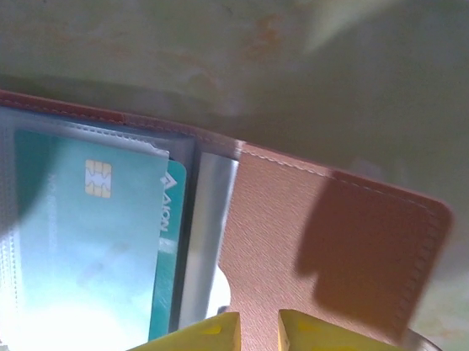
The teal credit card at 91,208 — how wide is it in reality?
[1] 2 cm
[2] 8 cm
[3] 3 cm
[4] 5 cm
4
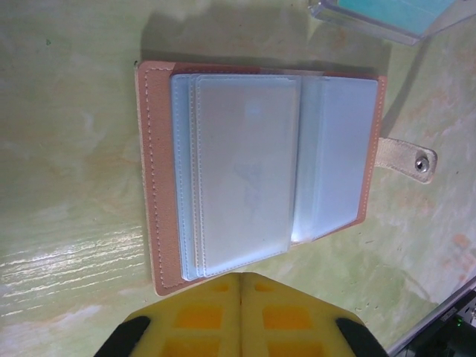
The soft wallet at 258,155 — how wide is it in reality?
[1] 22 cm
[2] 10 cm
[3] 34 cm
[4] 15 cm
2
